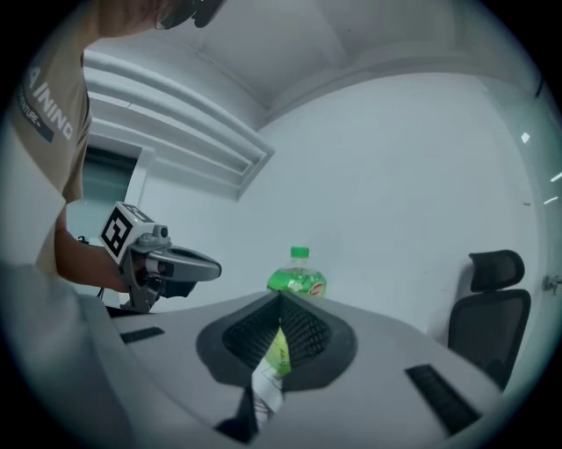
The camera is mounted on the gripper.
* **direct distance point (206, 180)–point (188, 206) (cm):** 33.0
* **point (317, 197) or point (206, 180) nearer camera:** point (317, 197)
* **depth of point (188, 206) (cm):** 105.2
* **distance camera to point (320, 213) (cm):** 79.2
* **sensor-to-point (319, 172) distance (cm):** 84.0
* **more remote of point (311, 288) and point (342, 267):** point (342, 267)
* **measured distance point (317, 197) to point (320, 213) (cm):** 10.8
